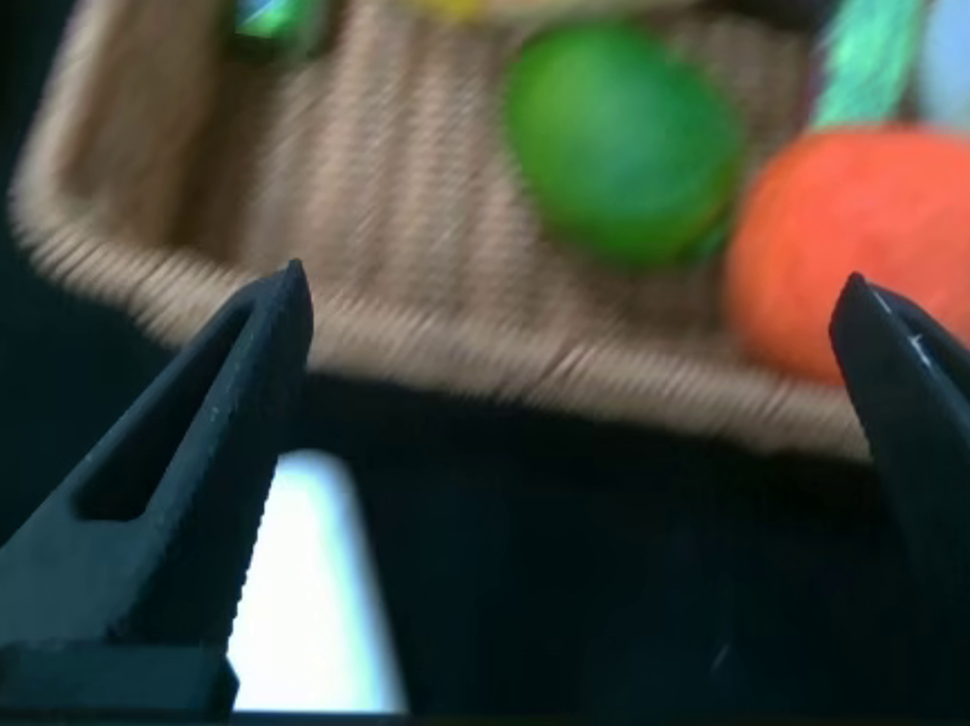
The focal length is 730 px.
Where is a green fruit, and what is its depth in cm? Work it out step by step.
Pixel: (623, 131)
Edges: (625, 25), (625, 263)
Size in the image = 263 − 25 = 238 px
Physical size ≈ 6.7 cm
Depth = focal length × physical size ÷ size in the image = 730 × 6.7 ÷ 238 = 20.6 cm
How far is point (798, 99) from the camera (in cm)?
27.0
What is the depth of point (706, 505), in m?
0.24
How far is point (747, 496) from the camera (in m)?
0.25
